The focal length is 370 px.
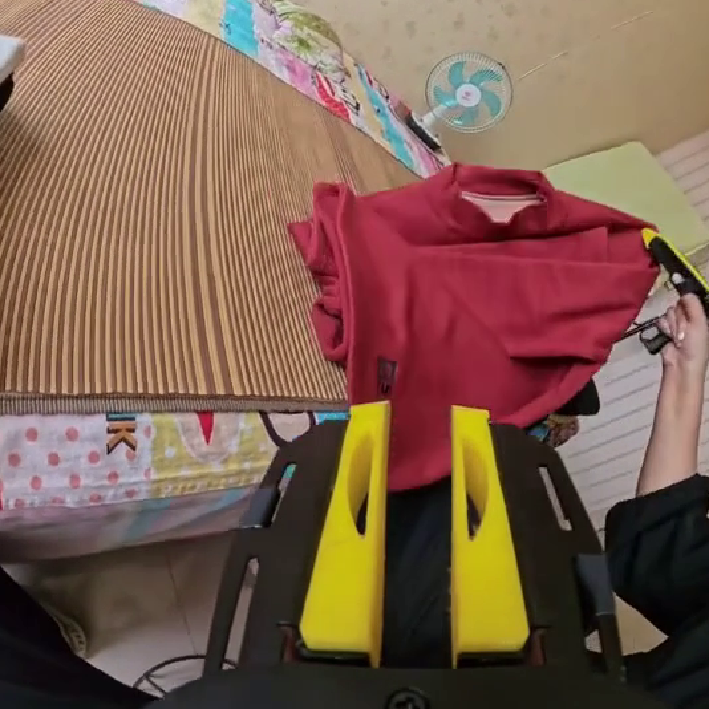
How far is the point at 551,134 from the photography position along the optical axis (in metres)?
1.934

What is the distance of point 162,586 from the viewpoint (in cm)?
68.8

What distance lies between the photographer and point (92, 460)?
0.224m

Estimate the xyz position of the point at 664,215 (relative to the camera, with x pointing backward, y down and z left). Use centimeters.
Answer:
(-173.5, -95.7, -183.4)

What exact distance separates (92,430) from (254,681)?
247 mm

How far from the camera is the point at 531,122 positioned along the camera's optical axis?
1845 mm

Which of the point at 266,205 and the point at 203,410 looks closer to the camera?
the point at 203,410

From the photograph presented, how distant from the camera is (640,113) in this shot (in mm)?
1760

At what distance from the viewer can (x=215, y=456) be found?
0.967 ft

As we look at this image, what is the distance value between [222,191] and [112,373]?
280mm

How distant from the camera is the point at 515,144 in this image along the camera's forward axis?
1.985 metres

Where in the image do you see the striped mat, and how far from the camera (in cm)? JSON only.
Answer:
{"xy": [114, 205], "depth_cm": 31.2}

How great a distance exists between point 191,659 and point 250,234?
85.7 centimetres

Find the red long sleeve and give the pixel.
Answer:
(473, 311)

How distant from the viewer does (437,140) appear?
5.113 feet

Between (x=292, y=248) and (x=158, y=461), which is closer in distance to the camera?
(x=158, y=461)

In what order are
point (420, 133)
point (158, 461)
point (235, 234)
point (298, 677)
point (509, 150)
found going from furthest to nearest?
point (509, 150)
point (420, 133)
point (235, 234)
point (158, 461)
point (298, 677)

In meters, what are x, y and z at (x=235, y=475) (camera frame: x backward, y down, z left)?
(-0.309, 0.101, 0.106)

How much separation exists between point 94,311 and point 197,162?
0.867 feet
